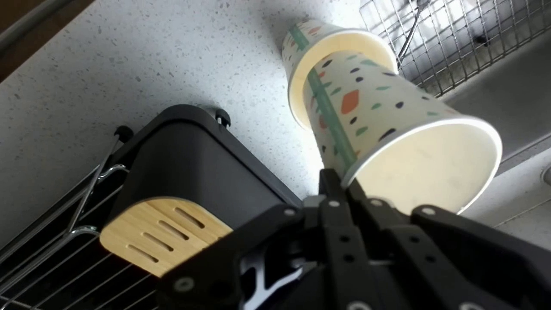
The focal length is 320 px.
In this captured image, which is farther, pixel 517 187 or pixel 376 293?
pixel 517 187

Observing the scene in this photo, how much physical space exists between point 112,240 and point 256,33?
23.0 centimetres

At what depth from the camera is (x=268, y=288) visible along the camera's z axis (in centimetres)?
11.1

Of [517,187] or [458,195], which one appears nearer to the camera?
[458,195]

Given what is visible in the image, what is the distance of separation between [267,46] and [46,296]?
36.9cm

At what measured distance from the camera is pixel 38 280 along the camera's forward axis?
334 millimetres

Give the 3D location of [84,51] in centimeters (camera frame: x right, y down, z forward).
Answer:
(-18.6, -10.0, 30.3)

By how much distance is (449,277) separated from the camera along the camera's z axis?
79mm

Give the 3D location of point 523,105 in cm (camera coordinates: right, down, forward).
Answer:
(44.0, -9.1, 56.6)

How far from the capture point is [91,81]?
1.045ft

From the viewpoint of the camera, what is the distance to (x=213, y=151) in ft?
0.857

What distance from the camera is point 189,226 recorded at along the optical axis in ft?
0.626

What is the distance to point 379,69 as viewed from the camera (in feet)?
0.615

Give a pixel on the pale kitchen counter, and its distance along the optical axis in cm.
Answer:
(206, 55), 32.3 cm

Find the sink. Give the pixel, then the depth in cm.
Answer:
(495, 92), 61.7 cm

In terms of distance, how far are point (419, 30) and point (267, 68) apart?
39.1 centimetres

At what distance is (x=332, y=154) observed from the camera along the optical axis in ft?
0.540

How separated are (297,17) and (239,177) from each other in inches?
6.77

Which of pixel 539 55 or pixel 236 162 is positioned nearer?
pixel 236 162
